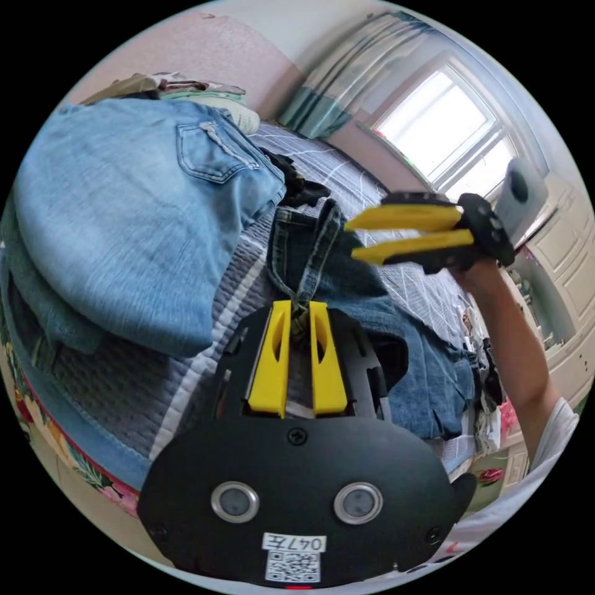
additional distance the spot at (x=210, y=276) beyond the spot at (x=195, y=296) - 30 millimeters
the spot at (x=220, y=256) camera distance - 178 millimeters
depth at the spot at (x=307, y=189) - 378 millimeters
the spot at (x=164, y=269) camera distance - 102 millimeters
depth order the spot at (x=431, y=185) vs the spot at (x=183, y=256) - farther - the spot at (x=431, y=185)
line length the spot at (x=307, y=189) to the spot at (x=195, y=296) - 386 millimeters
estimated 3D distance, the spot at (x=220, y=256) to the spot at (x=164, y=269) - 81 millimeters
